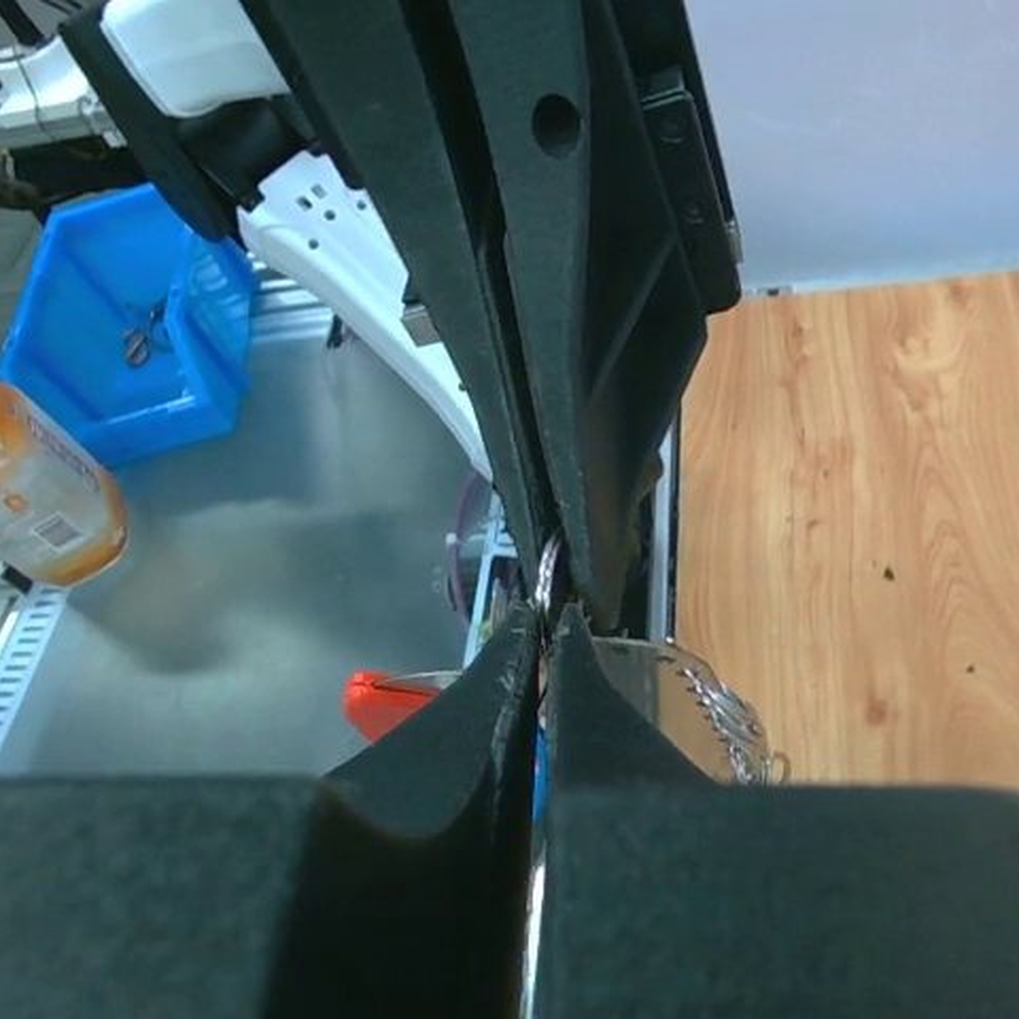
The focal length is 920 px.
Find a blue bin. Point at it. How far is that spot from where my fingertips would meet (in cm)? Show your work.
Where the fingertips would meet: pixel (547, 624), depth ≈ 14.9 cm
Blue bin: pixel (132, 277), depth ≈ 84.1 cm
Forward = object depth − fingertip depth = 84.1 − 14.9 = 69.2 cm
Right of the fingertips ≈ -41.2 cm
Down from the fingertips ≈ -22.9 cm
Distance = √(forward² + right² + down²) = √(69.2² + (-41.2)² + (-22.9)²) = 83.7 cm
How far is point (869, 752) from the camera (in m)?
0.496
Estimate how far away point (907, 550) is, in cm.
56.1
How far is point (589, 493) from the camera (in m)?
0.152
